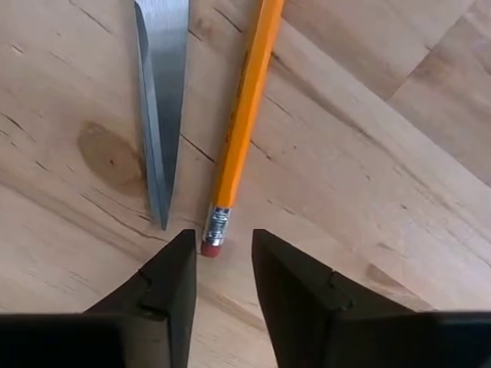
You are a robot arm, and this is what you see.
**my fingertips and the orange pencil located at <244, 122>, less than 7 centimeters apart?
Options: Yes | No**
Yes

